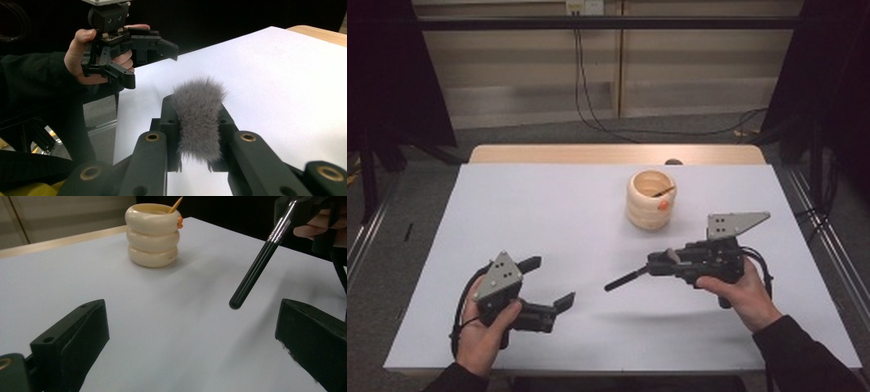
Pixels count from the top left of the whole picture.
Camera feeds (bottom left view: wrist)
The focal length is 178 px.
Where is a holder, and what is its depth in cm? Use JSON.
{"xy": [152, 234], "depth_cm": 30.7}
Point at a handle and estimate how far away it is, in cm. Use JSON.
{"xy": [255, 273], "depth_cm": 16.7}
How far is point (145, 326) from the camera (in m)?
0.232
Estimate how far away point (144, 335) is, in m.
0.221
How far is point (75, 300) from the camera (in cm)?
25.9
